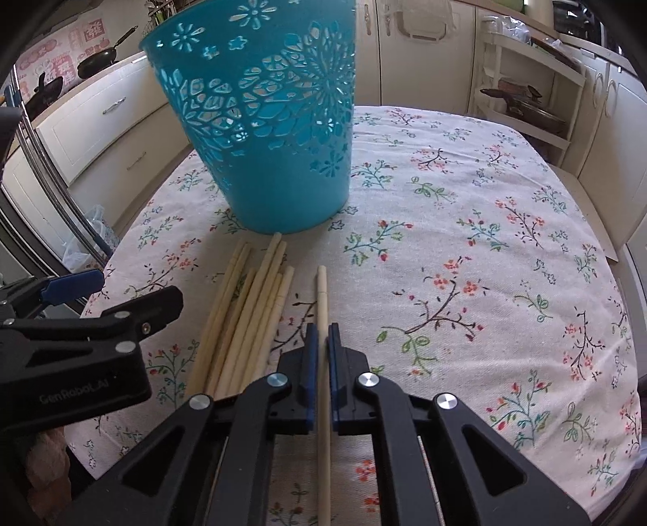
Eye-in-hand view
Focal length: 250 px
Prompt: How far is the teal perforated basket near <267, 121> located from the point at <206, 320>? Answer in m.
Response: 0.12 m

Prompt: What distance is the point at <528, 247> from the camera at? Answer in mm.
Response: 143 mm

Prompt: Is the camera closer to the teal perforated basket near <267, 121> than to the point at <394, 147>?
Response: yes

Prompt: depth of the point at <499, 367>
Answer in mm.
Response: 103 mm

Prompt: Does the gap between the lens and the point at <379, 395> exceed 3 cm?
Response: yes

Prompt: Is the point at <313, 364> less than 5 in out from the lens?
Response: yes

